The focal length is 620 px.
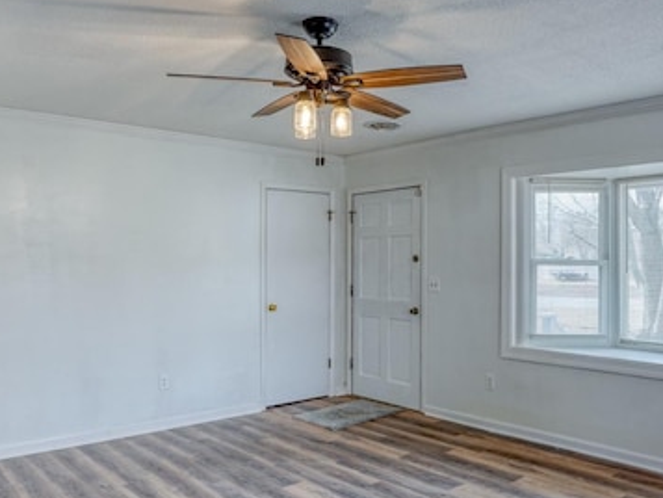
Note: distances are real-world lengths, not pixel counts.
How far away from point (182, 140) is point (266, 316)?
1714 millimetres

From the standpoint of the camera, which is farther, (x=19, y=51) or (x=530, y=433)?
(x=530, y=433)

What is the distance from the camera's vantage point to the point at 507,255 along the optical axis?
485 centimetres

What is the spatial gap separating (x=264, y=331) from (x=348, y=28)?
338 centimetres

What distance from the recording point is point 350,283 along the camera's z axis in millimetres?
6231

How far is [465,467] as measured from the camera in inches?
159

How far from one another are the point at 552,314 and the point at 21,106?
4145 millimetres

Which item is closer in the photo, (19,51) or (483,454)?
(19,51)

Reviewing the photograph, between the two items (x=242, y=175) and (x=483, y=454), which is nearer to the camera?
(x=483, y=454)

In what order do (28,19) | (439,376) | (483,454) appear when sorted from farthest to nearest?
(439,376)
(483,454)
(28,19)

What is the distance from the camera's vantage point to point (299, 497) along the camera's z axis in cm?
352

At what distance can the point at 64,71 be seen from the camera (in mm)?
3488

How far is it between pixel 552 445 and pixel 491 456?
553 millimetres

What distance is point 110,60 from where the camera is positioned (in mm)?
3300

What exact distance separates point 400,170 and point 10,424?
375cm

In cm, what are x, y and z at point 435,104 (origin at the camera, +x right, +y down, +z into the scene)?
(69, -95, 418)

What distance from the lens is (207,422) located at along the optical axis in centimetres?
516

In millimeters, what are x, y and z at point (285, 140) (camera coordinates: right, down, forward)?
(-398, -928, 5408)

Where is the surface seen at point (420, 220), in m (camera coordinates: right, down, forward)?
(0.80, -0.25, 5.54)

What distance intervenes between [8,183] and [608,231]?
14.4 ft

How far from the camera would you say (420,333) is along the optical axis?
5526 millimetres

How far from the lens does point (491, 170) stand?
4971 millimetres

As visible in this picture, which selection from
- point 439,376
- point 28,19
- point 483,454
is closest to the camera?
point 28,19
